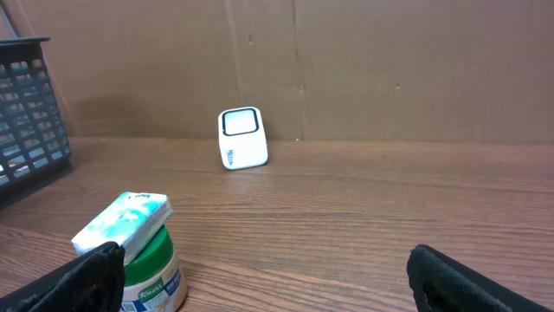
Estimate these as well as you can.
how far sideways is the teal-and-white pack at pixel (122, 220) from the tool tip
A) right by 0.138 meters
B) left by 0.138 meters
B) left by 0.138 meters

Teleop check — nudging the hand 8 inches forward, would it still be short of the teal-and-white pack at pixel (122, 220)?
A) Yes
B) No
B) No

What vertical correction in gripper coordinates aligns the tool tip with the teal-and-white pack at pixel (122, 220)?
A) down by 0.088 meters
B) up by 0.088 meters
A) down by 0.088 meters

